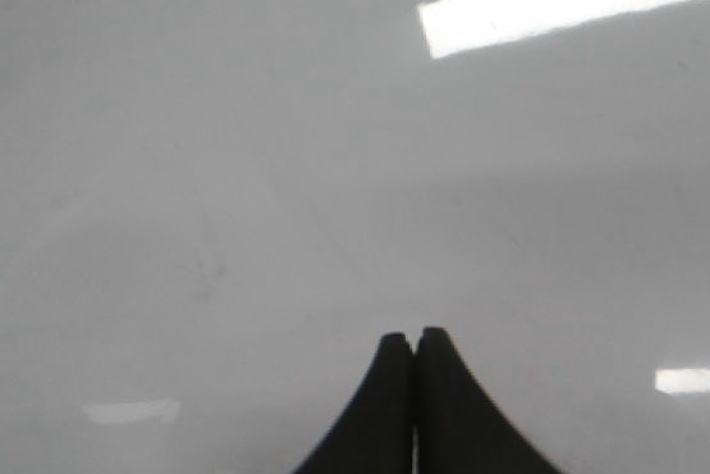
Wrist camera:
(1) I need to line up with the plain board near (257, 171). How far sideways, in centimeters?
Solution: 5.1 centimeters to the left
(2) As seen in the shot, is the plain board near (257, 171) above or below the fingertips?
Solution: above
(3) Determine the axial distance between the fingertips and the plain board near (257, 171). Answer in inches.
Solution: 4.0 inches
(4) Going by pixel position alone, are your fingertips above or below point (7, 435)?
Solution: above
